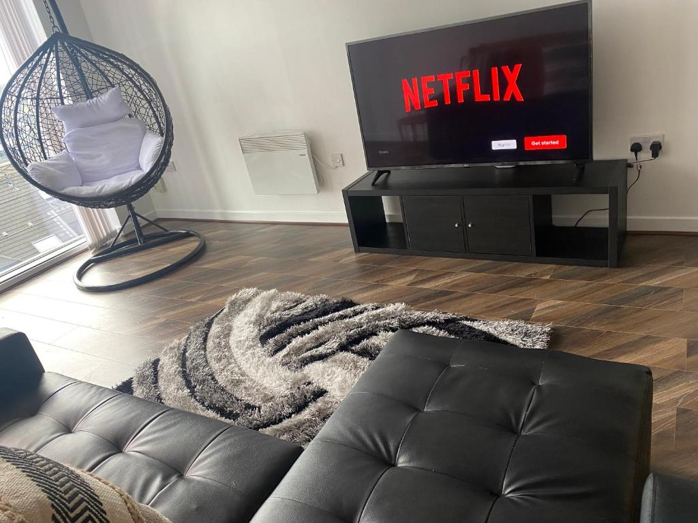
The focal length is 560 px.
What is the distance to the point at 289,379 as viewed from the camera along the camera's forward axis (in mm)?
2266

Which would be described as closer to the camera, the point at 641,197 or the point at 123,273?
the point at 641,197

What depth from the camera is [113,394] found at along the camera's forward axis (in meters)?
1.75

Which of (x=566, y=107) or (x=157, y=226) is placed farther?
(x=157, y=226)

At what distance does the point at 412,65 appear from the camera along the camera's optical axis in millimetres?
2943

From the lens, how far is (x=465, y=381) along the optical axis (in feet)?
4.77

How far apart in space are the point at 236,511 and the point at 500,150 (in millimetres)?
2255

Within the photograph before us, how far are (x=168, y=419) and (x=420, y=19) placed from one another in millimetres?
2509

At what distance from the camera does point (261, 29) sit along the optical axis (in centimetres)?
363

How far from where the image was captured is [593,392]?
4.34 ft

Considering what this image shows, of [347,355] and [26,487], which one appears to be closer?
[26,487]

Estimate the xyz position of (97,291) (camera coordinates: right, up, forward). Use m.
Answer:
(-1.62, -0.20, 3.62)

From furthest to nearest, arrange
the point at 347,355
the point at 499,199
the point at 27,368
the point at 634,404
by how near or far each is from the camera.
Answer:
the point at 499,199 → the point at 347,355 → the point at 27,368 → the point at 634,404

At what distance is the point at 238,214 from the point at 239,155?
511mm

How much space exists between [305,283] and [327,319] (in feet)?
1.71

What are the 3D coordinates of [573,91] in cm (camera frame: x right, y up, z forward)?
(104, 79, 260)

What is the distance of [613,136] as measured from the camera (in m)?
2.85

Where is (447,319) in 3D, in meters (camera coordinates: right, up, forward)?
(0.43, -0.26, 2.47)

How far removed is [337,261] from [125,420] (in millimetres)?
1919

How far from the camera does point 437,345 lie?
1651 millimetres

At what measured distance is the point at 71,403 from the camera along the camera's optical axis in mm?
1724

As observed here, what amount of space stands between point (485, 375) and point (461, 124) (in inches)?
71.3

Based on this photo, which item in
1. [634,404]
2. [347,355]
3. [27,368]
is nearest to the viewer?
[634,404]
